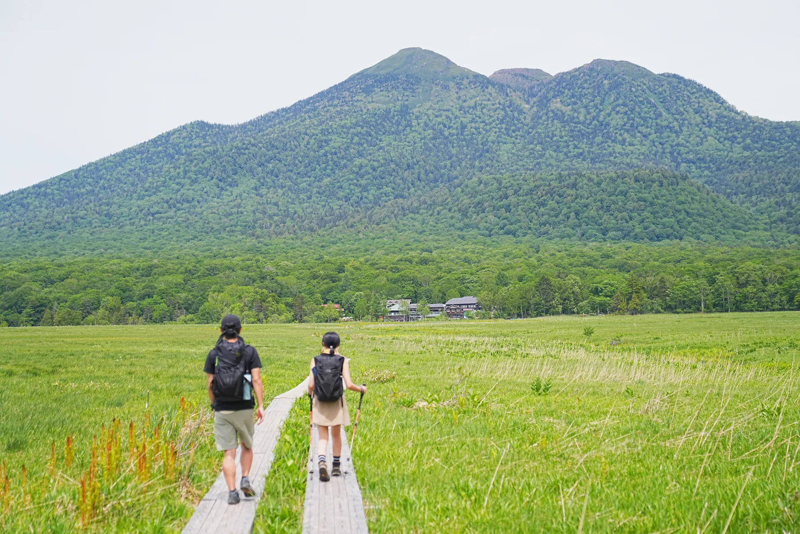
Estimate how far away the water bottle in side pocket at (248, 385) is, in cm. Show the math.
Edge pixels: (247, 373), (247, 400)
Actual size ~ 33.6 cm
Size in pixels = 400 - 373 = 27 px
Focal length ~ 560 px
Depth = focal length * actual size / size in pixels = 560 * 33.6 / 27 = 696.9 cm
